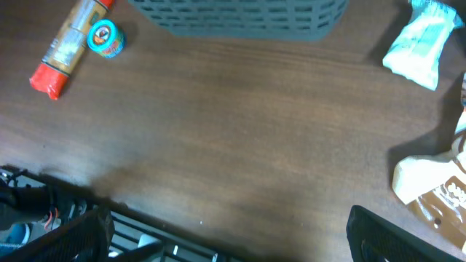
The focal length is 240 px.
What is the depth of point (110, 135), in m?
0.48
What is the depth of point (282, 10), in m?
0.31
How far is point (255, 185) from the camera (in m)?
0.37
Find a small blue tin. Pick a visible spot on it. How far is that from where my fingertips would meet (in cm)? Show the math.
Where the fingertips would meet: pixel (230, 217), depth ≈ 9.5 cm
Small blue tin: pixel (105, 36), depth ≈ 49.8 cm
Forward = object depth - fingertip depth = 49.8 - 9.5 = 40.3 cm
Right of the fingertips ≈ -26.5 cm
Down from the fingertips ≈ -23.4 cm
Total distance = √(forward² + right² + down²) = √(40.3² + (-26.5)² + (-23.4)²) = 53.6 cm
